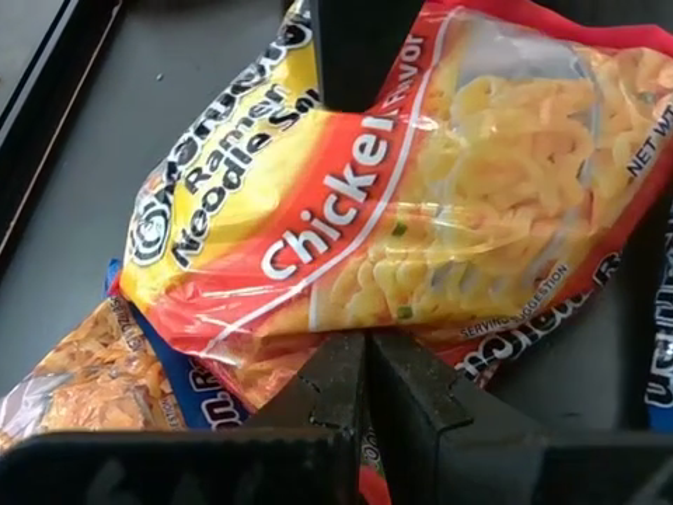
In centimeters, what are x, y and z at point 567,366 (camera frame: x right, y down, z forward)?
(5.5, 2.8, 11.0)

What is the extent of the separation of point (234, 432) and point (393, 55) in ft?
0.278

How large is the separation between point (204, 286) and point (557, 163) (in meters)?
0.085

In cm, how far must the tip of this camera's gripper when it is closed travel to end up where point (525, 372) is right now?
4.1

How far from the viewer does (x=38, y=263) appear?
191 mm

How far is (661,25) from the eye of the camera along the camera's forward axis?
5.51 inches

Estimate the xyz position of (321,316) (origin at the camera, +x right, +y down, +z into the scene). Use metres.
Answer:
(-0.003, 0.014, 0.097)

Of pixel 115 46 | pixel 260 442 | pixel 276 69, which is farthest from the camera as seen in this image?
pixel 115 46

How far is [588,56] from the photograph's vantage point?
10.8 cm

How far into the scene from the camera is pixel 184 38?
224mm

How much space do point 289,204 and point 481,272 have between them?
0.044 metres

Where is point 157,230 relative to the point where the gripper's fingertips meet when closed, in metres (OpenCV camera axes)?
(-0.053, -0.026, 0.006)

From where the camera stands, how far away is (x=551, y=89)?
0.340ft

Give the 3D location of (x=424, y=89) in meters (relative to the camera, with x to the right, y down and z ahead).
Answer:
(0.020, -0.037, 0.104)

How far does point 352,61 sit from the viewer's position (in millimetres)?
96

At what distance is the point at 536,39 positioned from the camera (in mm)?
108

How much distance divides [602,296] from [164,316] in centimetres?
10.8

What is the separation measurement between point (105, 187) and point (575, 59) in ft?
0.599

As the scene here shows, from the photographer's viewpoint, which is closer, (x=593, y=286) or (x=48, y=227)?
(x=593, y=286)

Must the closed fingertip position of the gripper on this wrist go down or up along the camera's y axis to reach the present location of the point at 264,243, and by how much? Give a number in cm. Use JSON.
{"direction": "up", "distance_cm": 2.2}

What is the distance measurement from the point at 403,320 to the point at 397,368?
0.065ft

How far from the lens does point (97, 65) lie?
0.243 metres

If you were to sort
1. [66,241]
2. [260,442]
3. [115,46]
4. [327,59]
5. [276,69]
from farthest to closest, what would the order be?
[115,46] > [66,241] > [276,69] > [327,59] > [260,442]

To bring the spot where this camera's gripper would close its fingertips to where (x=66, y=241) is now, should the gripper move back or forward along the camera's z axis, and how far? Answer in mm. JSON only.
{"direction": "forward", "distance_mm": 81}

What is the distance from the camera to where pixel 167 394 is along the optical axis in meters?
0.113

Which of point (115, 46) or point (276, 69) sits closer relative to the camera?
point (276, 69)

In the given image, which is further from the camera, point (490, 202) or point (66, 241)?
point (66, 241)
